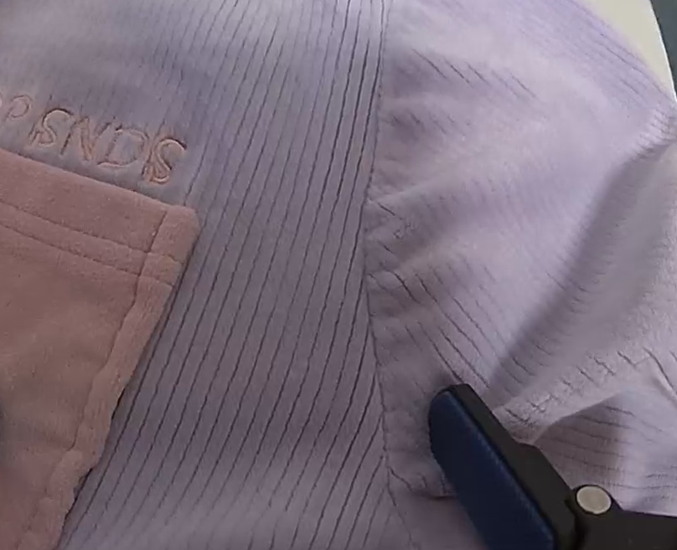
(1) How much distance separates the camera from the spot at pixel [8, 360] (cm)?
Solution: 9.2 cm.
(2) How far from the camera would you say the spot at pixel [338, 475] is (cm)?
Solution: 10.2 cm.
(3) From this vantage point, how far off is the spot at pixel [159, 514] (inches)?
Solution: 3.6 in.
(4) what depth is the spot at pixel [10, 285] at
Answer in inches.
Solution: 3.8 in.
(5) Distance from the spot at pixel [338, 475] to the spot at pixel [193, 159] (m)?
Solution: 0.077 m.
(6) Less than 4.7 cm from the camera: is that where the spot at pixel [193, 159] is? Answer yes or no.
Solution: No.
